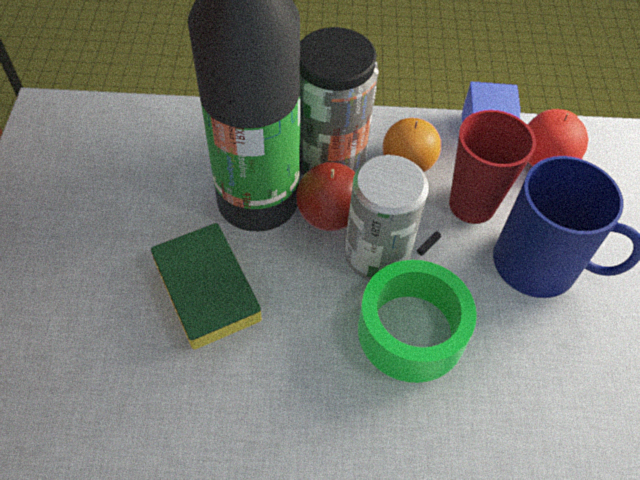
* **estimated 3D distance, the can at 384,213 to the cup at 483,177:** 13 cm
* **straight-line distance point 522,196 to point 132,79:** 178 cm
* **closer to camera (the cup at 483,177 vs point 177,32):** the cup at 483,177
